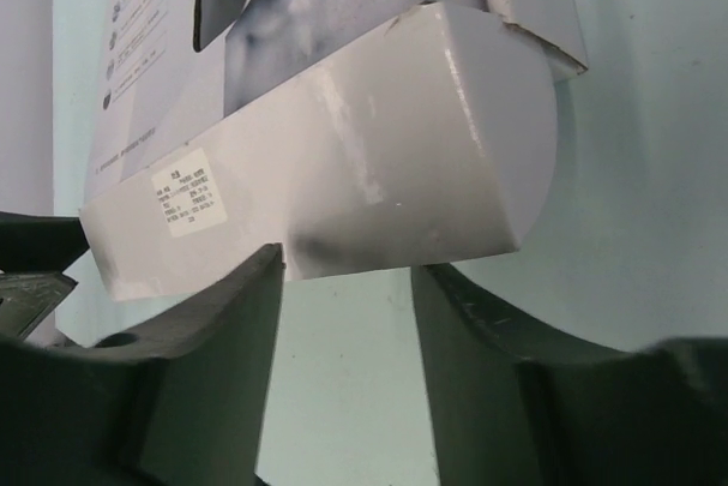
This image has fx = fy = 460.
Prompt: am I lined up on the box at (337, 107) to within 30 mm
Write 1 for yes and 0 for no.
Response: 0

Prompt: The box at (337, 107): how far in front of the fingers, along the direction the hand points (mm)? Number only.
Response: 22

